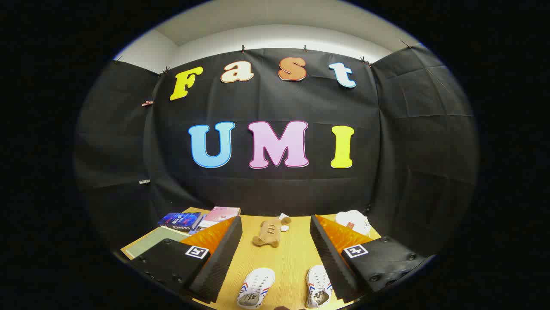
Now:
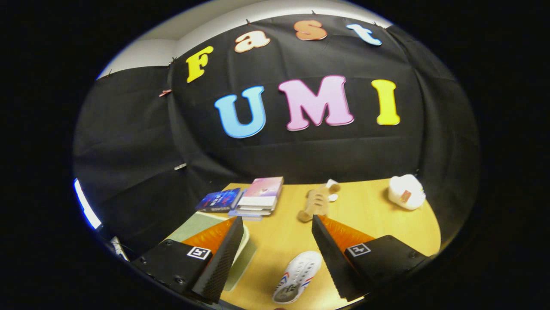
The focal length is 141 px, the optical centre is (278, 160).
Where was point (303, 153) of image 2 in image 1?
[259, 189]
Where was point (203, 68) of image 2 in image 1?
[187, 89]
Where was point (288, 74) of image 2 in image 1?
[259, 114]
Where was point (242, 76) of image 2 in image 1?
[219, 109]
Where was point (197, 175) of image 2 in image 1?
[159, 193]
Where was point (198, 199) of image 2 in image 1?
[158, 217]
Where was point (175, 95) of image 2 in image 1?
[155, 110]
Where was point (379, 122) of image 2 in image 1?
[332, 165]
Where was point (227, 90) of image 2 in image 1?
[202, 118]
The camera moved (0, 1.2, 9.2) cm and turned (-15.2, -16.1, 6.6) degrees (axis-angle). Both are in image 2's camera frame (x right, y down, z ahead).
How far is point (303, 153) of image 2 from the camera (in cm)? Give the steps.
Same point in image 1: (259, 189)
Lens distortion: small
Without the rotation = (259, 189) rotated by (15.2, 16.1, -6.6) degrees = (300, 151)
Shift in x = 300 − 303 = -3 px, too small to triangulate
Depth by eye ≈ 79.8 cm
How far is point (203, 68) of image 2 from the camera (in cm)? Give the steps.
Same point in image 1: (187, 89)
Lens distortion: too large to triangulate
Depth by eye ≈ 72.2 cm
